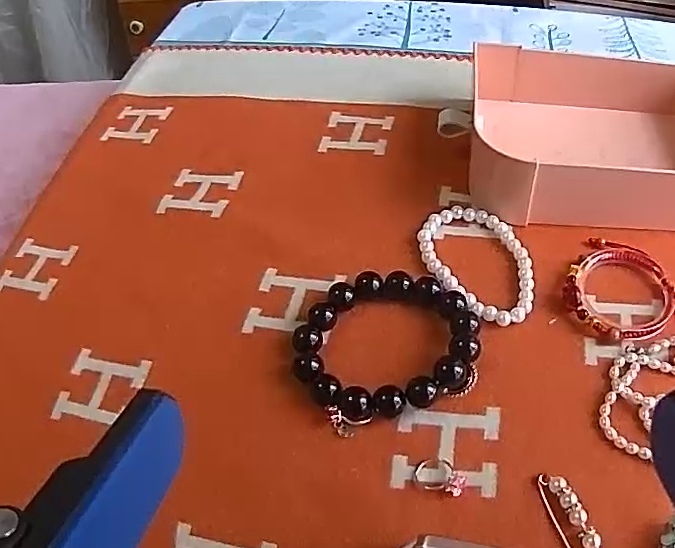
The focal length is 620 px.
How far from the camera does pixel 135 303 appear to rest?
0.335 m

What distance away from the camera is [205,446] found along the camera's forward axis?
0.904 ft

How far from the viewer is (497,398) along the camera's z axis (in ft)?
0.911

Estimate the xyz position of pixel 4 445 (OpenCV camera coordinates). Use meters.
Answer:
(-0.175, 0.092, 0.279)

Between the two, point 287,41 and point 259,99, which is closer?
point 259,99

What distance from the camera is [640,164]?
1.218 feet

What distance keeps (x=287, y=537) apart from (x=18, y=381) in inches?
6.79

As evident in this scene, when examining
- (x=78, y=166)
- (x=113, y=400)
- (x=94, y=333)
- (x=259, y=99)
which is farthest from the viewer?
(x=259, y=99)

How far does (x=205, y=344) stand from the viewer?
31.3 centimetres

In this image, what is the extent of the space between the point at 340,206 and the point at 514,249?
0.108 meters

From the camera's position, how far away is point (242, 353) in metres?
0.308

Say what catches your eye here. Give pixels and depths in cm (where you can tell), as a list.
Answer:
- orange blanket [257,486]: 26.1 cm
- ring [437,476]
- white pearl bracelet [477,261]
- pearl pin [572,526]: 23.2 cm
- black bead bracelet [384,351]
- pink box [602,161]

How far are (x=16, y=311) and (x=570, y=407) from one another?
312 millimetres

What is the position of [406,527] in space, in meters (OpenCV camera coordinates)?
(0.026, 0.107, 0.243)

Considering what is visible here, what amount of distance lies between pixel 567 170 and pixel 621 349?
101 mm

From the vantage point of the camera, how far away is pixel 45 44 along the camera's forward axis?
4.088ft

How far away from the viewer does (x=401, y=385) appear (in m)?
0.288

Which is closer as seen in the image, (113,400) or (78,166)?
(113,400)
